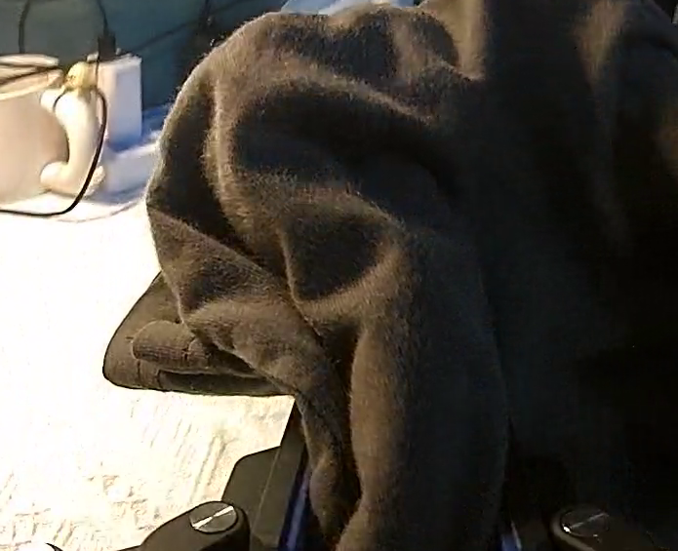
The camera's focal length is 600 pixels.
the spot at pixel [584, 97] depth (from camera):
0.129 metres
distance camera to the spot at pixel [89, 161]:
0.365 metres
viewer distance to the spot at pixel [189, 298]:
0.107 metres
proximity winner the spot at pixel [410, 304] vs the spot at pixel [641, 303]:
The spot at pixel [410, 304]
